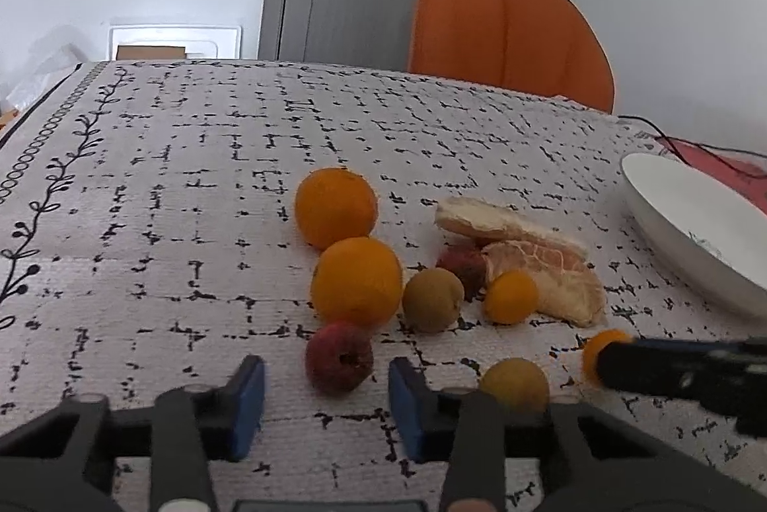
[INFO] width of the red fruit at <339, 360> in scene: 2.3 centimeters
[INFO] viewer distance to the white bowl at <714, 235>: 32.8 centimeters
